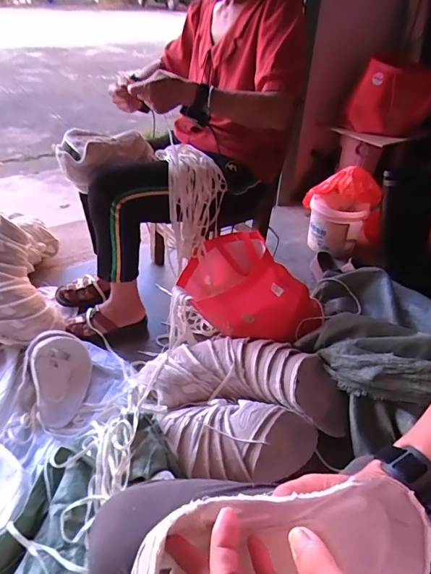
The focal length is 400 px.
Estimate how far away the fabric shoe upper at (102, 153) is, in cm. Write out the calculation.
Endpoints: (65, 176), (142, 135)
Real span: about 22.1 cm
Apparent span = sqrt((142 - 65)^2 + (176 - 135)^2) = 87 px
Depth = focal length * real span / apparent span = 400 * 22.1 / 87 = 101.6 cm
